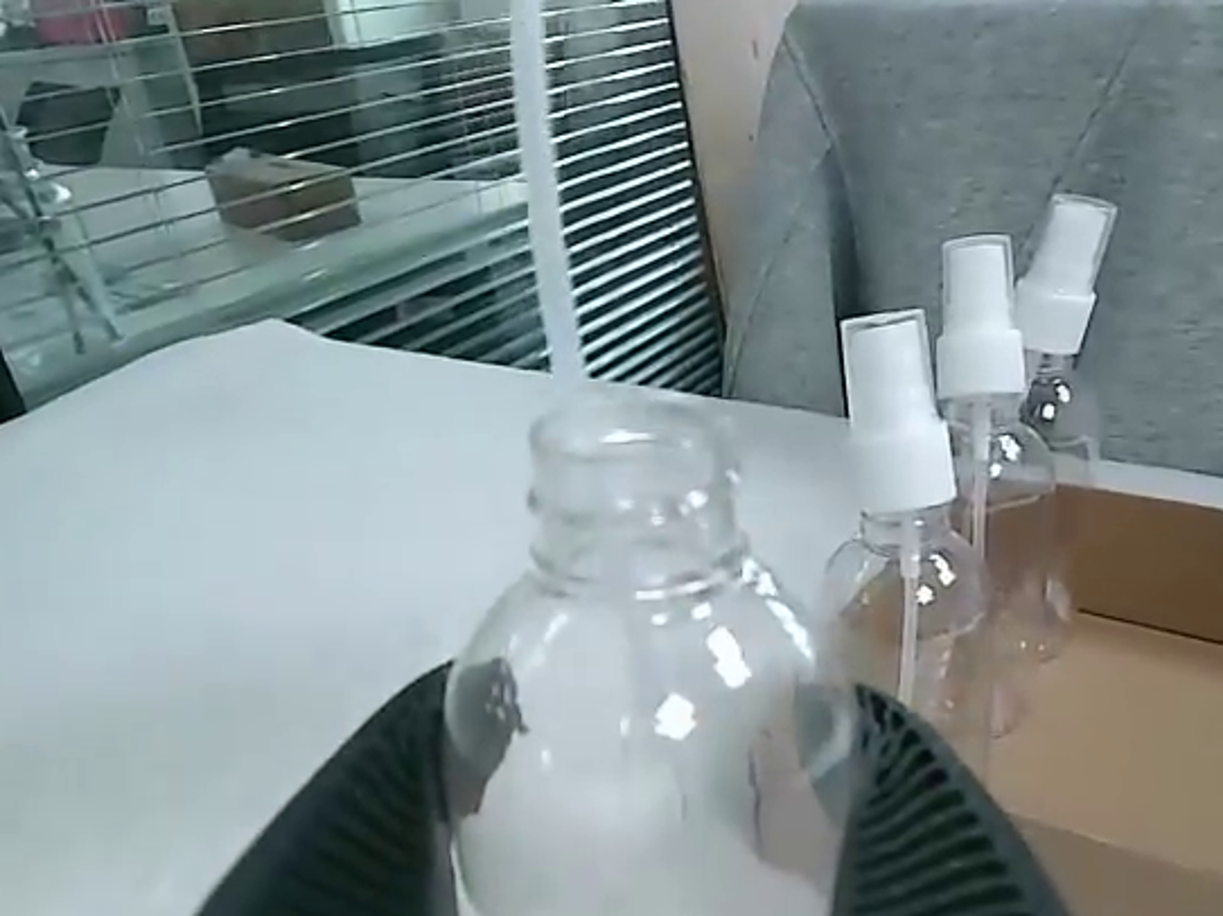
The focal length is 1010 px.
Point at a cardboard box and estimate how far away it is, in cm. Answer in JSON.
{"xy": [1197, 777], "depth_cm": 30.1}
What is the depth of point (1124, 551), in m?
0.352
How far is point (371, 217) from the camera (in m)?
0.913
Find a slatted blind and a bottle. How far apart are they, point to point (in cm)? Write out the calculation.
Slatted blind: at (359, 269), depth ≈ 88.2 cm
Bottle: at (650, 750), depth ≈ 9.9 cm
Difference in the image plane ≈ 38.3 cm
Depth difference = 88.2 - 9.9 = 78.3 cm
Total distance = √(difference in the image plane² + depth difference²) = √(38.3² + 78.3²) = 87.2 cm
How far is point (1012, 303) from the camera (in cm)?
26.5
